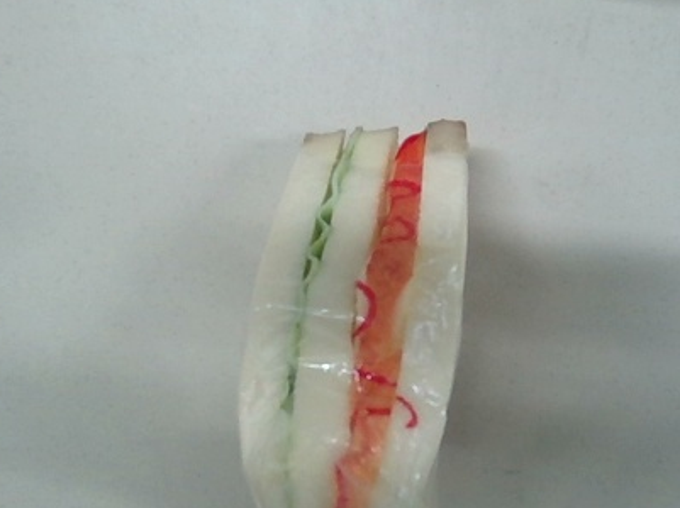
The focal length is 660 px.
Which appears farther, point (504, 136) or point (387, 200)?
point (504, 136)

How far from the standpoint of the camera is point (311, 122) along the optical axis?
222mm

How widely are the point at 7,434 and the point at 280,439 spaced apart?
174mm

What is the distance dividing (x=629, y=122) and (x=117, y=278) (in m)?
0.183

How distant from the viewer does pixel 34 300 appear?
24.6 cm

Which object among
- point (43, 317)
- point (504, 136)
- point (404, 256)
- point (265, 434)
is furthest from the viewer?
point (43, 317)

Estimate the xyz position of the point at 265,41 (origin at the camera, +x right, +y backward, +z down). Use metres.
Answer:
(-0.023, -0.219, -0.068)

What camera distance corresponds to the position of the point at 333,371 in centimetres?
13.8

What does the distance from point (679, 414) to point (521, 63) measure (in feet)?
0.446

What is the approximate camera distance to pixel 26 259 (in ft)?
0.797

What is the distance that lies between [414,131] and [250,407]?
11.7 centimetres

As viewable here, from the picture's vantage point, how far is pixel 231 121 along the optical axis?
22.5 cm

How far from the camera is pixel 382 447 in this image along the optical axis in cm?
12.8

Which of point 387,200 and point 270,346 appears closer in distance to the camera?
point 270,346

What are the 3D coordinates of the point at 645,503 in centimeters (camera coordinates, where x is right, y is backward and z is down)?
(11.6, -23.4, 9.5)

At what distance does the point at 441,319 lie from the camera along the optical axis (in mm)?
144

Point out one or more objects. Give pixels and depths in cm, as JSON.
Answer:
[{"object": "tray", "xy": [60, 234], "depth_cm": 24.0}]

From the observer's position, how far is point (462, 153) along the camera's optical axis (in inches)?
7.01
